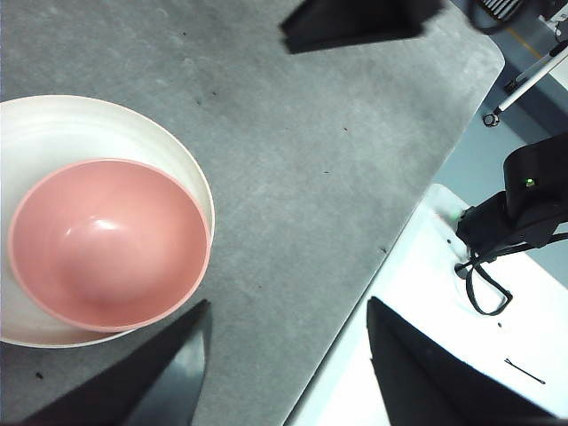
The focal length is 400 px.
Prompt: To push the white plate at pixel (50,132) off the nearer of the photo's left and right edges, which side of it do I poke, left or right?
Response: Right

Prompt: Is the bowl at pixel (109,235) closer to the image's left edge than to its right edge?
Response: Yes

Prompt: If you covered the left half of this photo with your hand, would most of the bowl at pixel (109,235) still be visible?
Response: No

